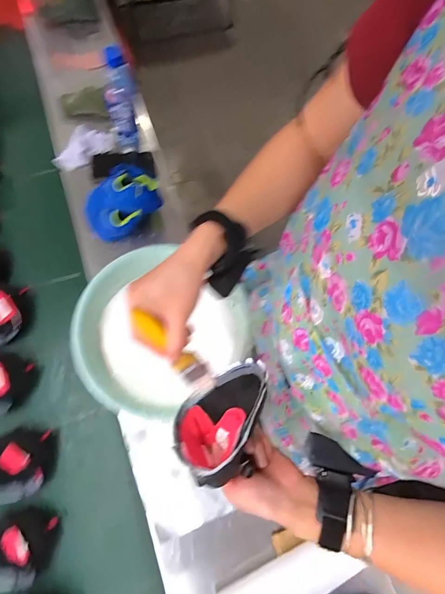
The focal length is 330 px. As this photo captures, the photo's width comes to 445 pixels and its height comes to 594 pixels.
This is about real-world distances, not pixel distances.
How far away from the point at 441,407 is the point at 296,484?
0.728 ft

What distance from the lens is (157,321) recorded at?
33.0 centimetres

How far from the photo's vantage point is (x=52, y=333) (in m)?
0.65

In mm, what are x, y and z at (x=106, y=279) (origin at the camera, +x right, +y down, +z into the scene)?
(-214, -30, 578)

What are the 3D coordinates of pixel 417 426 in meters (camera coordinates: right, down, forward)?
(0.112, 0.077, 0.201)

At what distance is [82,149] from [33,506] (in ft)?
2.53

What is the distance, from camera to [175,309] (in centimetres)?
33.4

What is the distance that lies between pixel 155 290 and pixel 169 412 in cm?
29.7

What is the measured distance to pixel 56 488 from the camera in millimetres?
574

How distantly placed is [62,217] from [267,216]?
2.018 ft

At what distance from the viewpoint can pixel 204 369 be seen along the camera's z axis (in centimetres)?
39.6

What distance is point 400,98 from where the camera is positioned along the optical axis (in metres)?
0.20

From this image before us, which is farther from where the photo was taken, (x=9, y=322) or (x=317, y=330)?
(x=9, y=322)

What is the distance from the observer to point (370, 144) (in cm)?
21.3

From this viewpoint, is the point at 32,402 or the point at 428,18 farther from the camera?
the point at 32,402

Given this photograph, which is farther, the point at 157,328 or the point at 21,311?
the point at 21,311

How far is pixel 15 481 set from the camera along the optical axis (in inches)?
21.86

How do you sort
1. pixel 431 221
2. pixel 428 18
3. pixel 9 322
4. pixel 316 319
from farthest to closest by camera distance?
pixel 9 322
pixel 316 319
pixel 428 18
pixel 431 221

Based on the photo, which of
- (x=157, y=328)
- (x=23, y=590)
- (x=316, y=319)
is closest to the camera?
(x=316, y=319)

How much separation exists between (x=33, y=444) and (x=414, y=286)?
648mm

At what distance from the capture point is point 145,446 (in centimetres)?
59.2

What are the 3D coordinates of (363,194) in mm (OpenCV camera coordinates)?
(85, -62, 212)

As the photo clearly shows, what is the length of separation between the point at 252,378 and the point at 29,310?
516 millimetres
